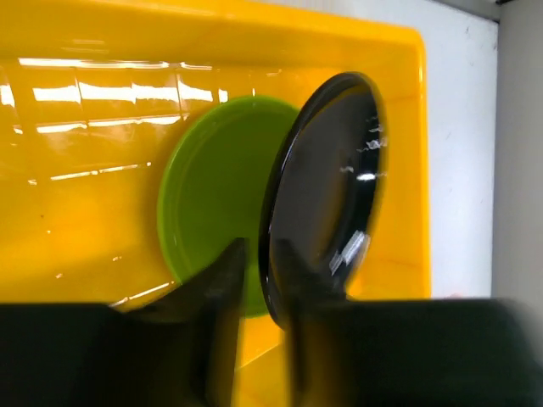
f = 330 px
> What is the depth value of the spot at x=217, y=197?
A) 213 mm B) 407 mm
A) 213 mm
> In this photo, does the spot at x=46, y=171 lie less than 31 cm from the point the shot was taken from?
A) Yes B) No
A) Yes
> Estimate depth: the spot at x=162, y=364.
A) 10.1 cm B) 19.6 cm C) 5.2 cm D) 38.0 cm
C) 5.2 cm
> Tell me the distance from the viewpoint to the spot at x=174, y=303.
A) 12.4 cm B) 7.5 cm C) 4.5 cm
B) 7.5 cm
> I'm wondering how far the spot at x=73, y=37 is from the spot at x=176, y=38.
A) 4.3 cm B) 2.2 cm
A) 4.3 cm
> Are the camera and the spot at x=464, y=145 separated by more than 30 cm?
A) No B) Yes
B) Yes
